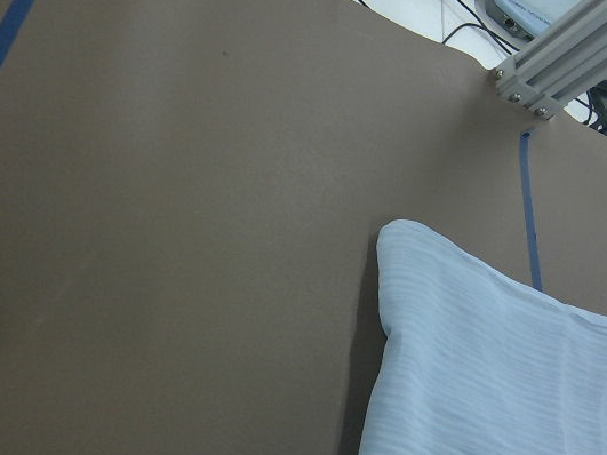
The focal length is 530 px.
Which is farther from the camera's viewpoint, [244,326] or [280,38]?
[280,38]

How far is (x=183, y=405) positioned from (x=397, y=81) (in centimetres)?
30.3

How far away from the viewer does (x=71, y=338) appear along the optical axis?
243mm

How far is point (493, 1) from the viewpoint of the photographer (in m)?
0.74

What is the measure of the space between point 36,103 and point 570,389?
1.302 feet

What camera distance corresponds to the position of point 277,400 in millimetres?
279

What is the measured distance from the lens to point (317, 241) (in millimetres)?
334

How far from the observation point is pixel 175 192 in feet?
0.98

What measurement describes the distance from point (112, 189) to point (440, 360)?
0.22 metres

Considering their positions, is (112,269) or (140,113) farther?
(140,113)

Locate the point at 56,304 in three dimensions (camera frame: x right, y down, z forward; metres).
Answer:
(-0.116, 0.036, 0.246)

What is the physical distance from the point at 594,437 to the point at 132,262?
338 millimetres

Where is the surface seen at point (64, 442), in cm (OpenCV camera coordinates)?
(-10.3, 9.3, 22.5)

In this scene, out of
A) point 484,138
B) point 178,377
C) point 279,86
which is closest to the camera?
point 178,377

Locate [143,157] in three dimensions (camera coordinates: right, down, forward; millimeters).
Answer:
(-91, -40, 299)

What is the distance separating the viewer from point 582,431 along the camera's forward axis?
37.5 cm

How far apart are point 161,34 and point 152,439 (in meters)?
0.24

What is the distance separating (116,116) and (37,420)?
0.17m

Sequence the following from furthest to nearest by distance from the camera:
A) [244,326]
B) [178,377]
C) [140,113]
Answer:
[140,113], [244,326], [178,377]

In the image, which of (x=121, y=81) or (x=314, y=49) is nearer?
(x=121, y=81)

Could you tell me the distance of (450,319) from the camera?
0.36 meters

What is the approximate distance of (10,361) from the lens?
0.747ft

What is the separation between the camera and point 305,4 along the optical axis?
1.374ft
